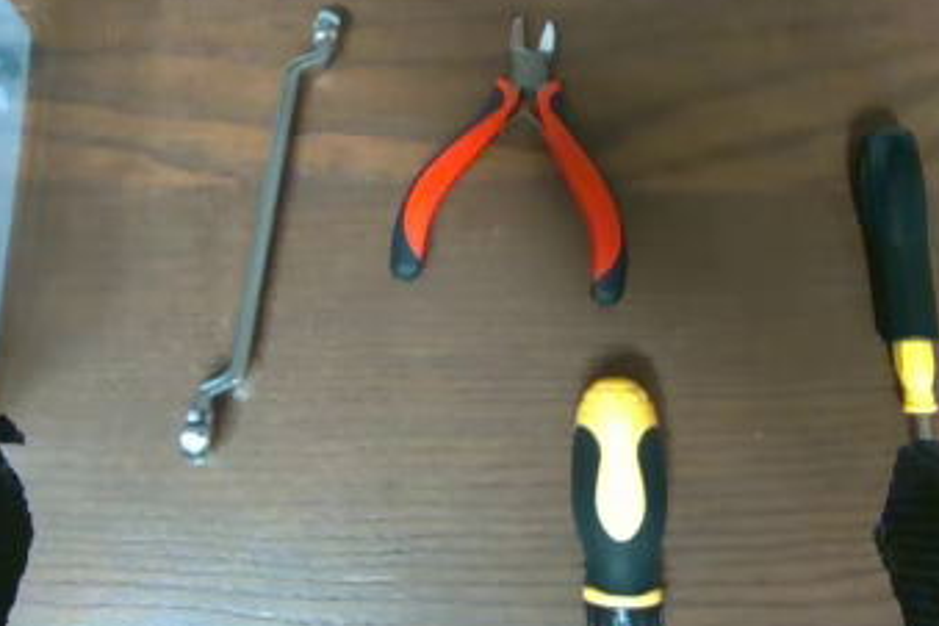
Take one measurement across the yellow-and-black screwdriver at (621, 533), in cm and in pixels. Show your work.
Actual size ≈ 2.4 cm
Edge pixels: (580, 533), (660, 533)
Apparent size = 660 − 580 = 80 px
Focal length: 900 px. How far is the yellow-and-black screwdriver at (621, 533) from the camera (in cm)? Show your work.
Distance from the camera = focal length × actual size / apparent size = 900 × 2.4 / 80 = 27.0 cm
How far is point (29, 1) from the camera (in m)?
0.349
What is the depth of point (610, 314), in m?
0.315
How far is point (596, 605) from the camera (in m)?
0.269
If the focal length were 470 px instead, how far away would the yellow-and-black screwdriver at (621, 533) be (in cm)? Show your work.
Distance from the camera = focal length × actual size / apparent size = 470 × 2.4 / 80 = 14.1 cm
